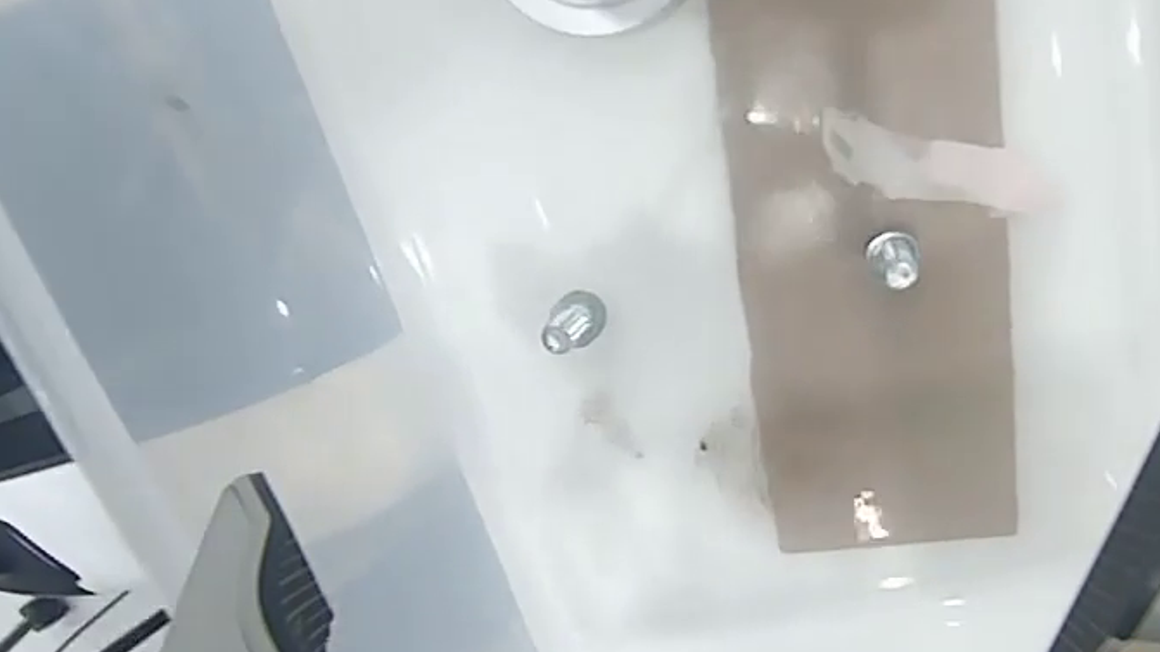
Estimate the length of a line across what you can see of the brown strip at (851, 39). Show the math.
True size ~ 5.7 cm
Edge pixels: (715, 55), (995, 24)
Apparent size = sqrt((995 - 715)**2 + (55 - 24)**2) = 282 px
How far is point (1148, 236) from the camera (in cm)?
18.1
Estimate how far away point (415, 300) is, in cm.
20.6
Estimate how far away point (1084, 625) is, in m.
0.092
